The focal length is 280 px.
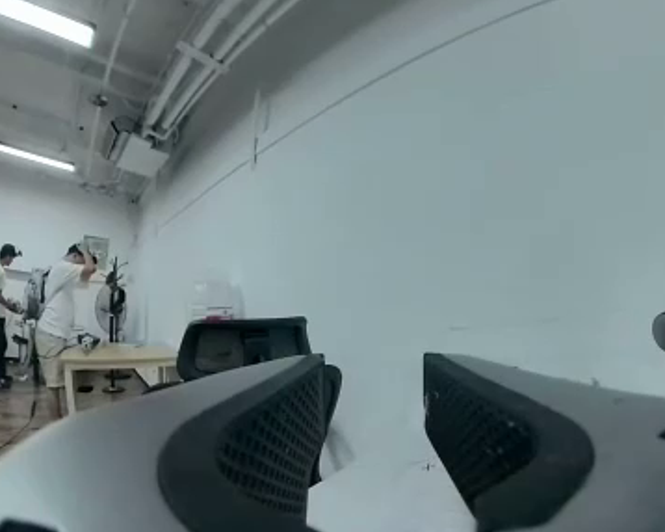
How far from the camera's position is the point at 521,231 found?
0.700 meters

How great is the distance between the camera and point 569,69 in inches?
22.03

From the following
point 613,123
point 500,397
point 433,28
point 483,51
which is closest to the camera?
point 500,397

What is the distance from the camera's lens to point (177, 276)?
9.384 ft

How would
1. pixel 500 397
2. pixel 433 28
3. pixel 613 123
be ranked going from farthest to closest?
pixel 433 28 → pixel 613 123 → pixel 500 397

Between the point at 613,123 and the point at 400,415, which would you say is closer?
the point at 613,123

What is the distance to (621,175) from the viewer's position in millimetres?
490

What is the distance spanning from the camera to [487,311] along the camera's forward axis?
2.500 ft

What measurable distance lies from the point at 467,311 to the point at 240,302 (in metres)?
1.403

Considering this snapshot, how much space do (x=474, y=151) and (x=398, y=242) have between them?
42.5cm

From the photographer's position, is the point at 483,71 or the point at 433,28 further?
the point at 433,28

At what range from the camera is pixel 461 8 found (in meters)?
0.826

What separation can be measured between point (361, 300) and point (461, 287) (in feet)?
1.345

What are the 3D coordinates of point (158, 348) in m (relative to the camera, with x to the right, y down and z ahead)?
(-1.815, 0.894, 2.789)

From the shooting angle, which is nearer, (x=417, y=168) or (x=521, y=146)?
(x=521, y=146)

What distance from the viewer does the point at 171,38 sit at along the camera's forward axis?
2223 millimetres

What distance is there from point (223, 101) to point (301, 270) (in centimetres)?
234.3

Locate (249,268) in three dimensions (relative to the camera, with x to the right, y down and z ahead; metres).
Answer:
(-0.513, 0.023, 1.756)

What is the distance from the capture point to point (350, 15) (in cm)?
135.0

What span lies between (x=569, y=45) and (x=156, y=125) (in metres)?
3.426

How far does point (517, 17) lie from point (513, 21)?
0.94 inches

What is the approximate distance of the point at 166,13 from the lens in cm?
193.0

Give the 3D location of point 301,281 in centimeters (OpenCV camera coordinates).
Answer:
(-14.9, 7.8, 138.3)
